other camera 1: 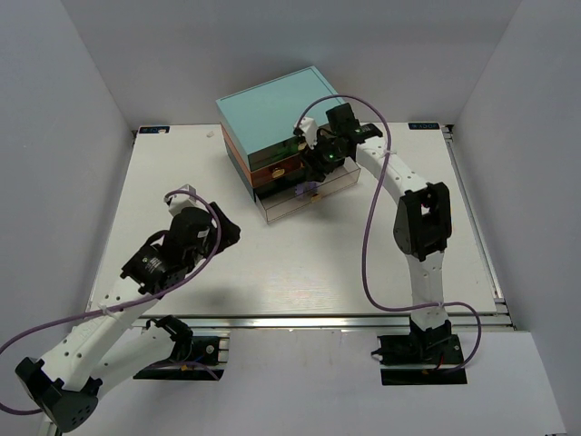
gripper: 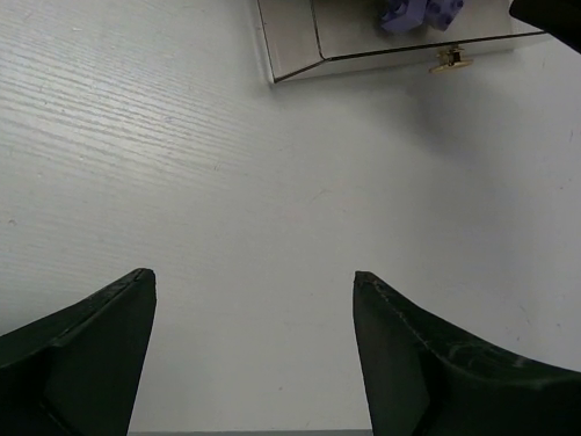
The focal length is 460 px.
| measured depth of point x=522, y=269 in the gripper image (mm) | 549 |
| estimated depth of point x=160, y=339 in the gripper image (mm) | 326 |
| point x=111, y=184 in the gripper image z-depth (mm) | 305 |
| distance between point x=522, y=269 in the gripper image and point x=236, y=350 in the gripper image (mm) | 373 |
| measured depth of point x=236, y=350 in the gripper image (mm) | 358 |
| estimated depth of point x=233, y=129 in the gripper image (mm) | 351 |
